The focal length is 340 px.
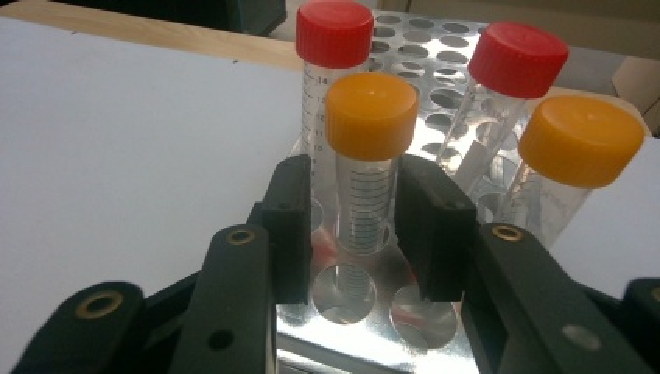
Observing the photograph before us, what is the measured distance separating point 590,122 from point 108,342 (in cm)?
9.6

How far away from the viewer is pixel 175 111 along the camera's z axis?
0.921 ft

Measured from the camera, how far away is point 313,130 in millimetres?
97

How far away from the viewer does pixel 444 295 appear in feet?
0.268

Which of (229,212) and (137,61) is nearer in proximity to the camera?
(229,212)

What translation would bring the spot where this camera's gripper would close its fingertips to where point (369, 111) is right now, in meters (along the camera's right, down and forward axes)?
(-0.001, -0.022, -0.042)

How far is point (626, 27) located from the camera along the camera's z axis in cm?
107.9

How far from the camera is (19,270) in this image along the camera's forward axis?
0.593 feet

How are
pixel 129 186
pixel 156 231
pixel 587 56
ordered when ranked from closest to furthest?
pixel 156 231
pixel 129 186
pixel 587 56

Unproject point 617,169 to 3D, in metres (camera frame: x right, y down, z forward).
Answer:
(0.059, -0.004, 0.069)

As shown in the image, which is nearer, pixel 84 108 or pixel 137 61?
pixel 84 108

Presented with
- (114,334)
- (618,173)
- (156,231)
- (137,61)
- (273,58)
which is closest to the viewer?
(114,334)

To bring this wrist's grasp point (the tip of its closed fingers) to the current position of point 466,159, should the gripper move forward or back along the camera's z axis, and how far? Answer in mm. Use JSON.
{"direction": "back", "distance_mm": 22}

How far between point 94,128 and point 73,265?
0.128 m

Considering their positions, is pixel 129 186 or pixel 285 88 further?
pixel 285 88

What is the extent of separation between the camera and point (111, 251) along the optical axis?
0.622 feet

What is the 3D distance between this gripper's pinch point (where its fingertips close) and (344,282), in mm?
29

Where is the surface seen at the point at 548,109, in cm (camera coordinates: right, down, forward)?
(4.8, -1.7, 7.4)

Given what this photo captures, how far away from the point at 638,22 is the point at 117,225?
1496 mm

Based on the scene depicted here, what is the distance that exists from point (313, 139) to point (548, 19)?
4.572 feet

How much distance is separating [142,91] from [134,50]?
8.3cm

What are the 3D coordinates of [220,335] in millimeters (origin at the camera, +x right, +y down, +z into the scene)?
(-16, 22, 50)

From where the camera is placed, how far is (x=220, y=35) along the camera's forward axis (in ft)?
1.394

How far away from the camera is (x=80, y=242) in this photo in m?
0.193

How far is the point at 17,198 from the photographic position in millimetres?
213

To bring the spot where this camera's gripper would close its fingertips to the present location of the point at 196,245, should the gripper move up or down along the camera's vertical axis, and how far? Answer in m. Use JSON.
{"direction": "down", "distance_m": 0.027}

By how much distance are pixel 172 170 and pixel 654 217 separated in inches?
12.82
